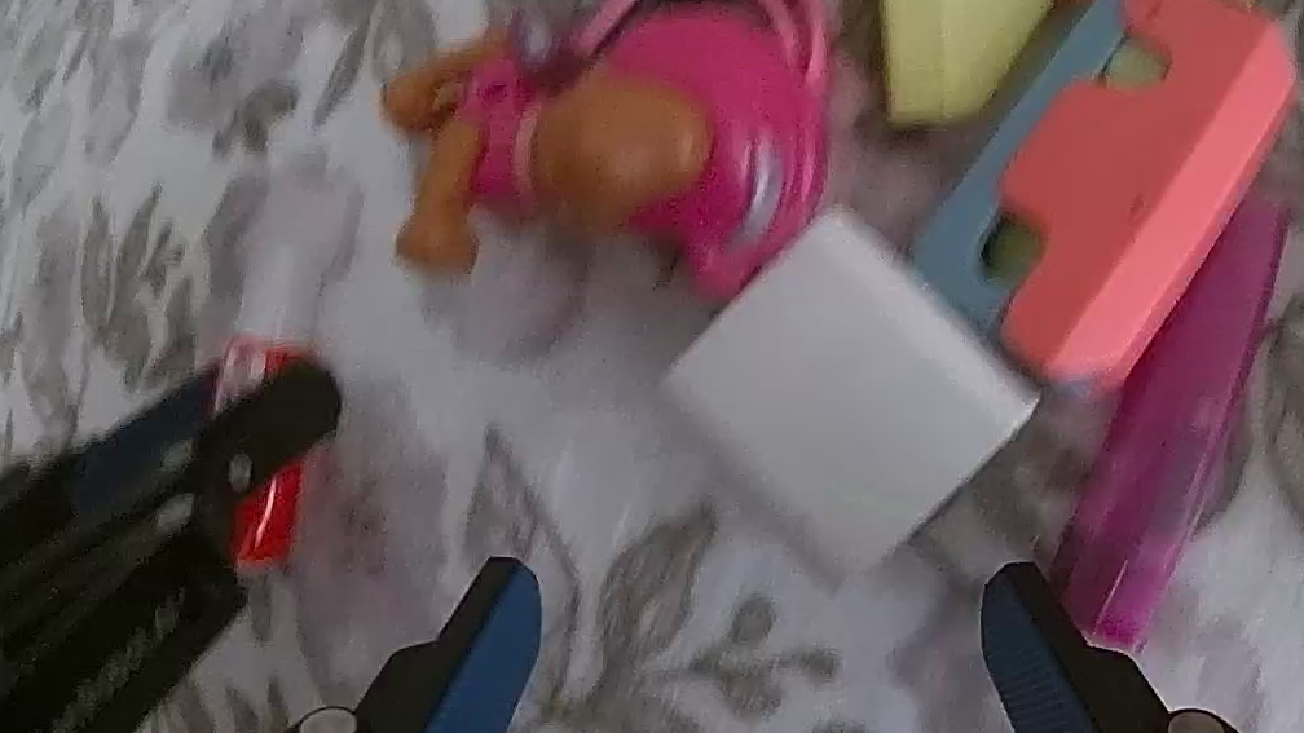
Q: Judging by the image, how wide do you think the white charger block located at [837, 384] is in mm? Reply in plain English.
A: Maybe 42 millimetres.
Q: Estimate the camera's range to the white charger block located at [837, 384]. (in mm) Reply in plain English.
A: I'd say 113 millimetres.
